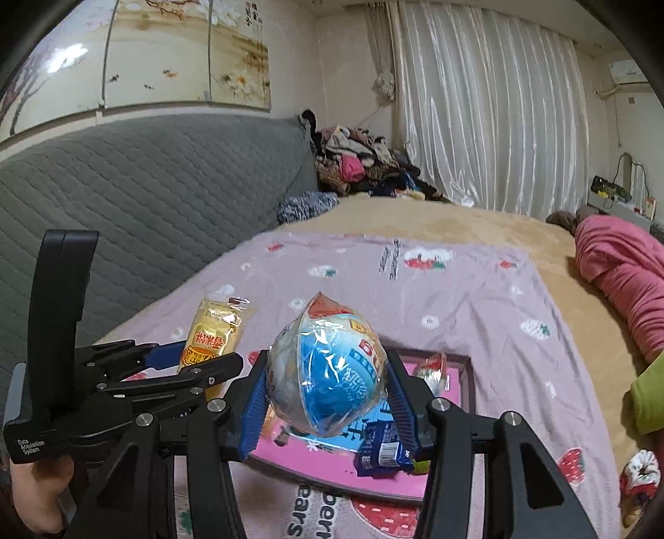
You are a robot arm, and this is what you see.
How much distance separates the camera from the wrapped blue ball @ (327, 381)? approximately 88 mm
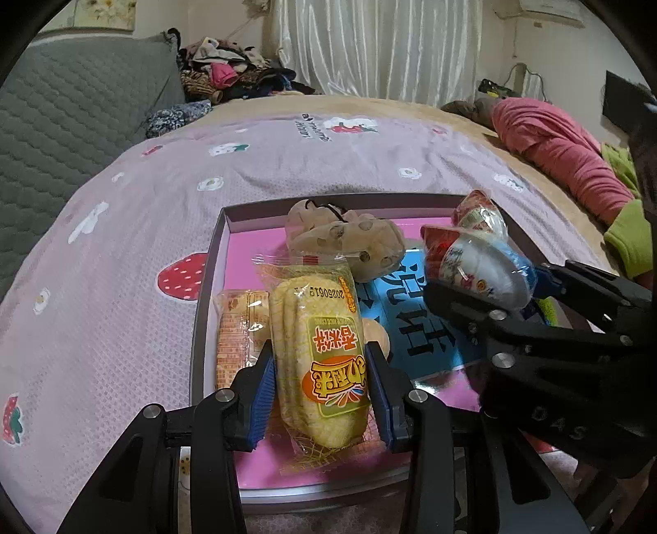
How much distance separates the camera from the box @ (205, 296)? approximately 156 mm
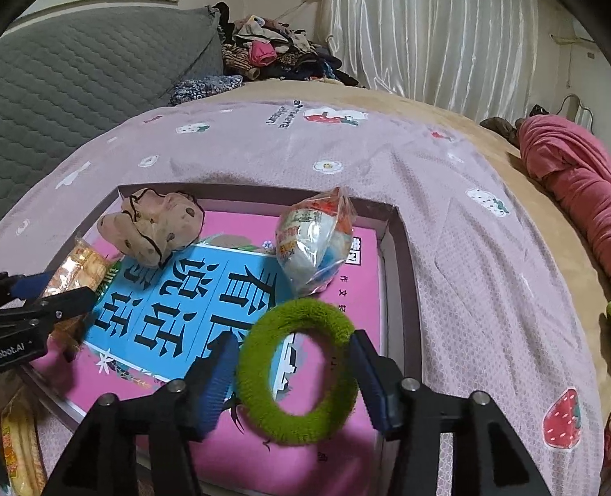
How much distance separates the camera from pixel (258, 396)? approximately 105 mm
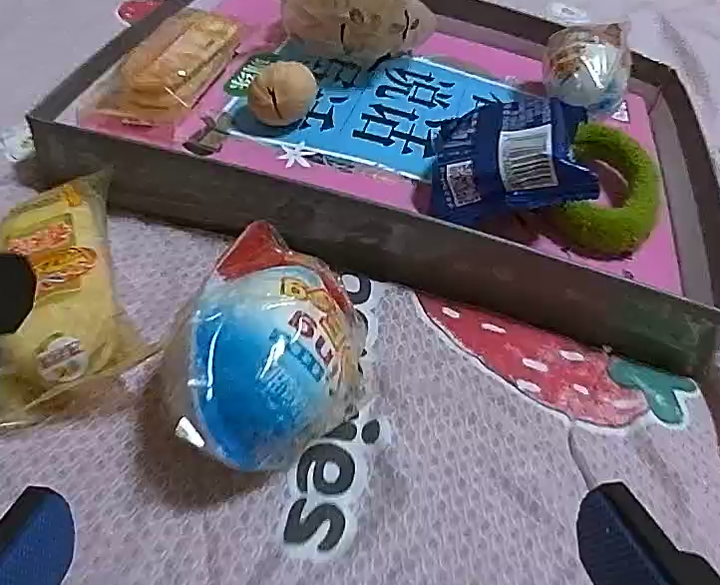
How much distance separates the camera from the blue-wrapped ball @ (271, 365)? approximately 140 mm
